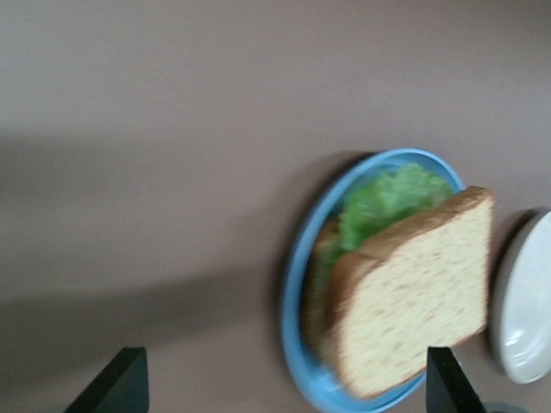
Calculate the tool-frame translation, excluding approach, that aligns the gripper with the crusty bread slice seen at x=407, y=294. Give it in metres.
The alignment correction needed for the crusty bread slice seen at x=407, y=294 in the gripper's own frame is 0.067m to the right and 0.025m down.
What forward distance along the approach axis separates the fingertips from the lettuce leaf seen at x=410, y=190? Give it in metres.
Around 0.189m to go.
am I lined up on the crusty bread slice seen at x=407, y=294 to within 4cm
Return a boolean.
false
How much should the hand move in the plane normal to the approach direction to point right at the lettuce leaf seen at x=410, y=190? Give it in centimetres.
The alignment correction needed for the lettuce leaf seen at x=410, y=190 in the gripper frame is 7.8cm to the right and 3.7cm up.
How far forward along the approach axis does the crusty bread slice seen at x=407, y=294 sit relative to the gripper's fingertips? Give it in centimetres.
It's 13.8cm.
